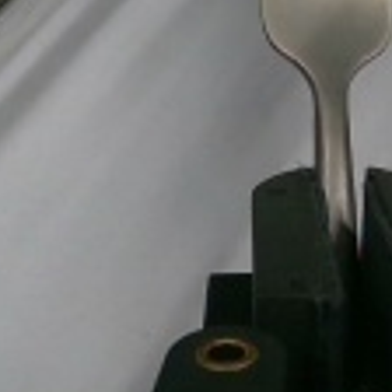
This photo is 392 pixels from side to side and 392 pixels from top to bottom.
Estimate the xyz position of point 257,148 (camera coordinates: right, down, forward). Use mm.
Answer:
(15, -12, 186)

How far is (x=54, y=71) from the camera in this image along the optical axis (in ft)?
0.68

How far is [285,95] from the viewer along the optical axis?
0.19 m

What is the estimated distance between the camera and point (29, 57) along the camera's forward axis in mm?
212

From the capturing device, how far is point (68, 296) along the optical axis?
16.9cm

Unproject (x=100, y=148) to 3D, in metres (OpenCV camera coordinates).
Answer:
(-0.023, -0.012, 0.191)

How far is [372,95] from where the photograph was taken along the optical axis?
191 millimetres

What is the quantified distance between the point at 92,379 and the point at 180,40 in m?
0.10

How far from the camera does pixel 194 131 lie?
0.627 ft

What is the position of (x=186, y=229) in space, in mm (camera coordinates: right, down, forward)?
(-2, 8, 175)

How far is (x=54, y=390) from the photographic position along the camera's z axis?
0.518 feet

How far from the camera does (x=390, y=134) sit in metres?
0.18

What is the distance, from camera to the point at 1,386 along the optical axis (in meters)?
0.16
